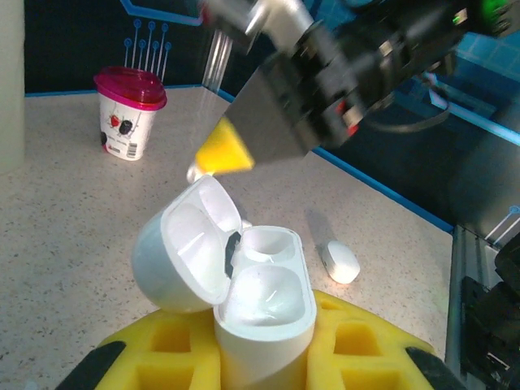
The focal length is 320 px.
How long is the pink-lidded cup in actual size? roughly 5.0in
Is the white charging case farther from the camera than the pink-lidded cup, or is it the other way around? the pink-lidded cup
